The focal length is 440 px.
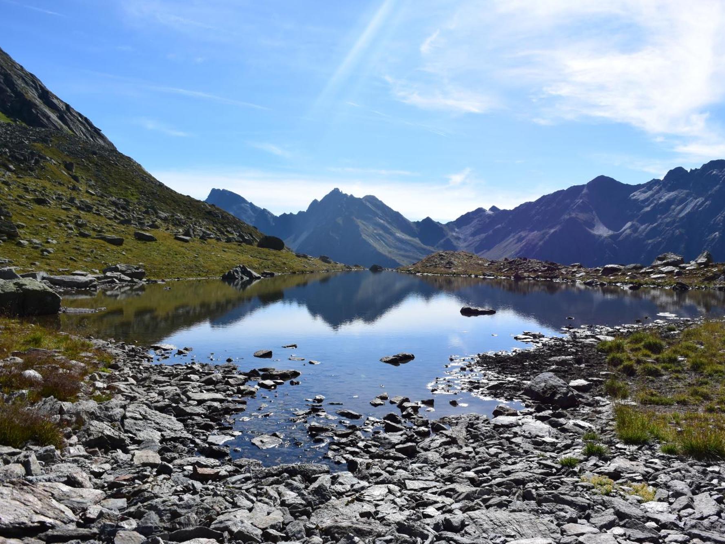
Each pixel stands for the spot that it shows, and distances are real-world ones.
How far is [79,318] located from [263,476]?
1570 inches

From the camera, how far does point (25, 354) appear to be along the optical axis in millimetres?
23287

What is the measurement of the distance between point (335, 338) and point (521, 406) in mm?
24737

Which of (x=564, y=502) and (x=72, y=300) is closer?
(x=564, y=502)

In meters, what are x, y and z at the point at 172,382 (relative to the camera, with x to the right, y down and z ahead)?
(-11.25, 6.55, 26.69)

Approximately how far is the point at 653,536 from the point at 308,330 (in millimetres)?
42790

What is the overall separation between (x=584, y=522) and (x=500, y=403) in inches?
595

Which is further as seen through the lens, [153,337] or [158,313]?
[158,313]

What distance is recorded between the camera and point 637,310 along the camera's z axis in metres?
66.0

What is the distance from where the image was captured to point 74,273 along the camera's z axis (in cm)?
7342

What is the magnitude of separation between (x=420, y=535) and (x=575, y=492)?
495 centimetres

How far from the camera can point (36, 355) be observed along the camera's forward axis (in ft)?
77.9

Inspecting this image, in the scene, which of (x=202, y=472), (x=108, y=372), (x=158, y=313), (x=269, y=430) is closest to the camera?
(x=202, y=472)

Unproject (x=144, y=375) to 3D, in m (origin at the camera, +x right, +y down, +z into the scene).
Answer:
(-13.34, 6.37, 27.61)

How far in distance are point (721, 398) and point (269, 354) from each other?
2980 cm

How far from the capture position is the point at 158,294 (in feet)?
238

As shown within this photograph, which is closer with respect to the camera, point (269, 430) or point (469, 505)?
point (469, 505)

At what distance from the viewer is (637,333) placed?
3961 cm

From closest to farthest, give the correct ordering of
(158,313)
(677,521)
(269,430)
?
(677,521), (269,430), (158,313)

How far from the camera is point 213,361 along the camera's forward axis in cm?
3400

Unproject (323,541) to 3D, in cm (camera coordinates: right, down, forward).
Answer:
(-91, 641, 1059)

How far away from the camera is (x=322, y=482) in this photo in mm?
14101

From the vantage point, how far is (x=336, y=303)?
78.9m
